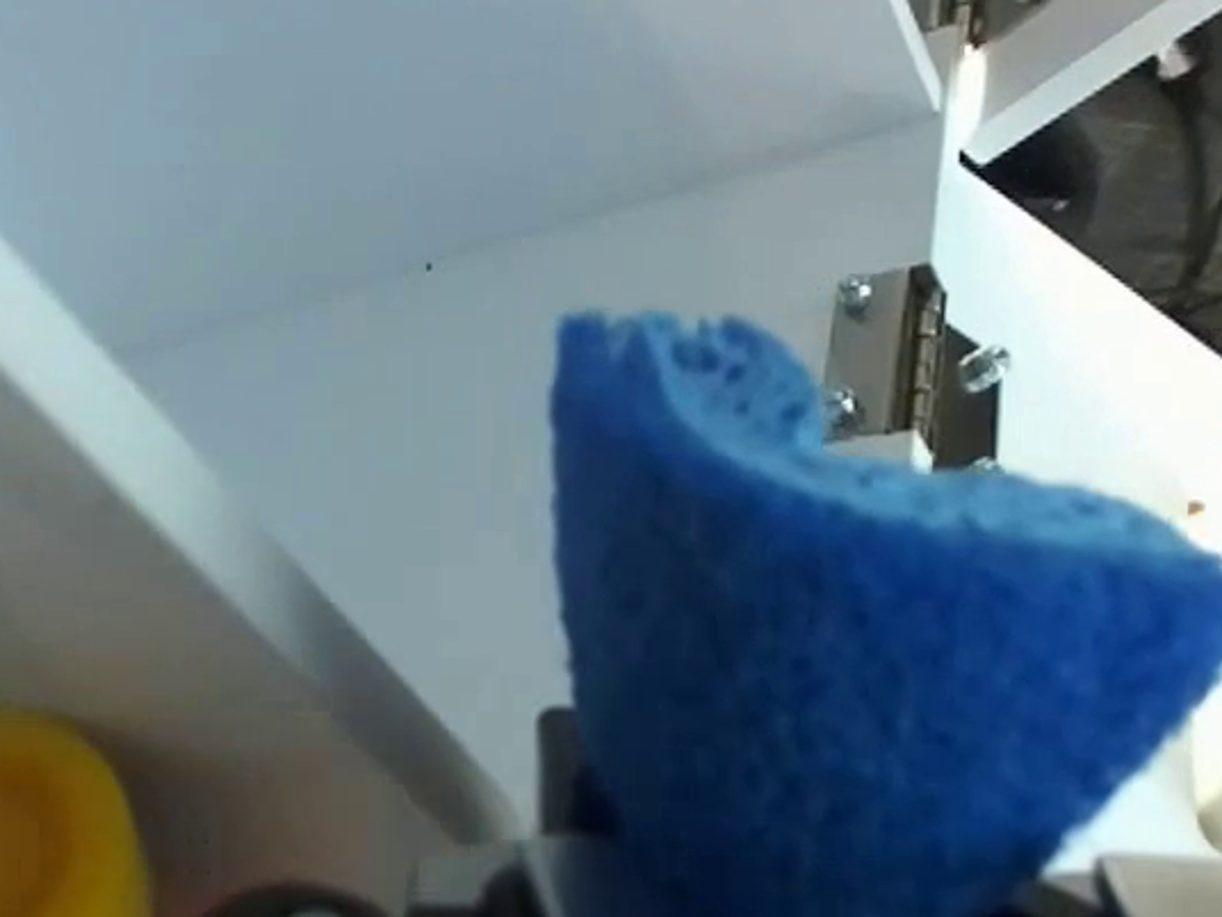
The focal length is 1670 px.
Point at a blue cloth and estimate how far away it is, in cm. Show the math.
Location: (899, 655)
Edges: (557, 370), (1057, 847)
Size in pixels = √((1057 − 557)² + (847 − 370)²) = 691 px
Actual size ≈ 5.3 cm
Depth = focal length × actual size / size in pixels = 1670 × 5.3 / 691 = 12.8 cm
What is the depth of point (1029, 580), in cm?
11.6
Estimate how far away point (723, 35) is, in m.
0.368
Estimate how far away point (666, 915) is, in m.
0.120
